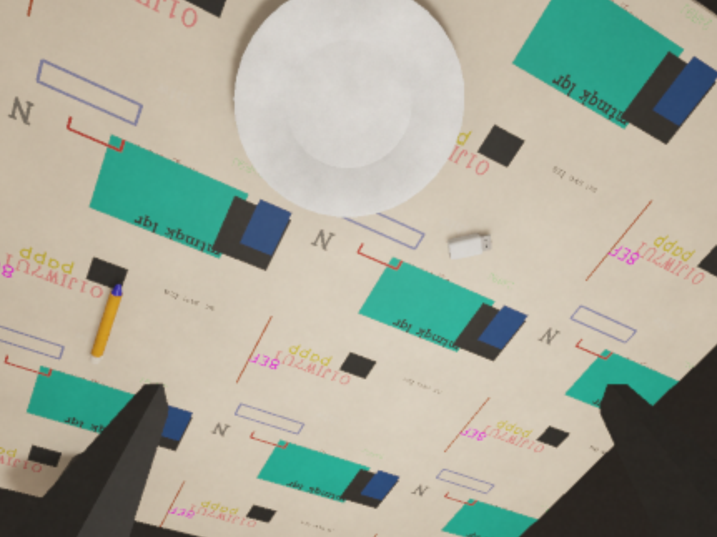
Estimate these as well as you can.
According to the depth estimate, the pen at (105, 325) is 17.7 inches from the camera.
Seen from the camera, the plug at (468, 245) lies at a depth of 17.3 inches.
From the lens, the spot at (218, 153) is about 15.5 inches away.
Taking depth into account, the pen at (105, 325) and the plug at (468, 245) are 12.6 inches apart.
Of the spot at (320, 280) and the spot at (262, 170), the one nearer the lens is the spot at (262, 170).
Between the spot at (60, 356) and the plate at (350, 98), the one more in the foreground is the plate at (350, 98).
